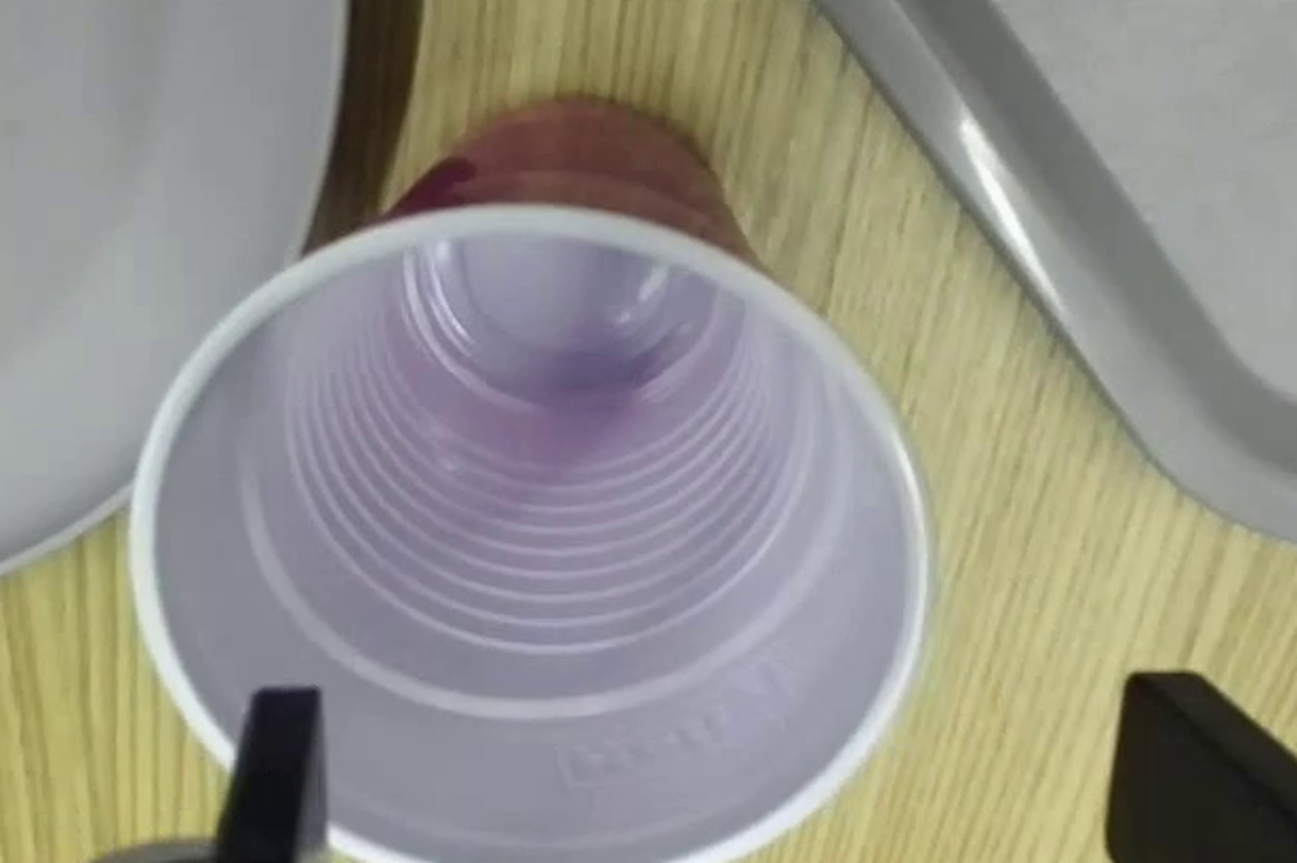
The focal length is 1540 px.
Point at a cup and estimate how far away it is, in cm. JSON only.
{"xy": [527, 514], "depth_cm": 24.2}
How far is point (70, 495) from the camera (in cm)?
30.4
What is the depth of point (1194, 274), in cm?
26.0
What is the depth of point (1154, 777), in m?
0.155
